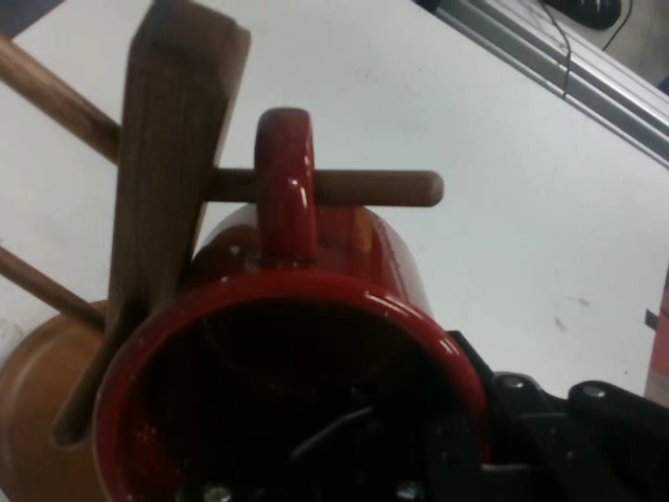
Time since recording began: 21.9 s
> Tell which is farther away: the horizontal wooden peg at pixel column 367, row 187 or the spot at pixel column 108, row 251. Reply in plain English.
It's the spot at pixel column 108, row 251.
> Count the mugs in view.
There is one mug.
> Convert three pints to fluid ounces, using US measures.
48 US fluid ounces
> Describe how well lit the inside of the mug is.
Very dark and shadowed
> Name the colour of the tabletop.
White or pale grey
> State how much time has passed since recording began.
21.9 seconds have passed since recording began.
